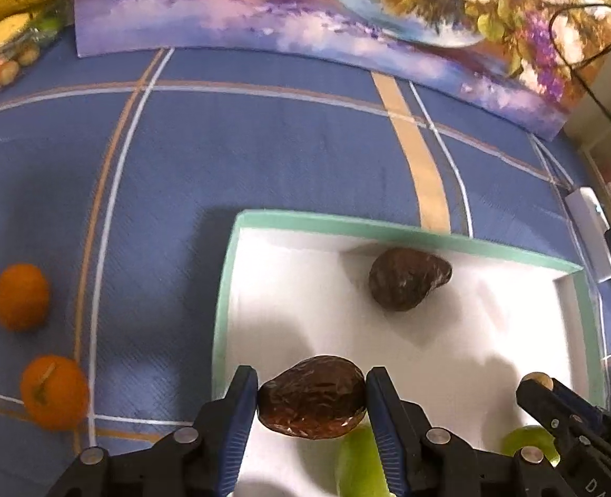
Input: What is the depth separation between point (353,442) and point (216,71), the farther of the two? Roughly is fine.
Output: Around 111 millimeters.
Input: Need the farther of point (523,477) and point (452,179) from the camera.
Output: Point (452,179).
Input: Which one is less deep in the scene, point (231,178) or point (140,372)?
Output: Point (140,372).
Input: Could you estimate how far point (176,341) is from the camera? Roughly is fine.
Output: Around 138 millimeters.
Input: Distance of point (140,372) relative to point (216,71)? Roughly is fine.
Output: Around 221 millimeters.
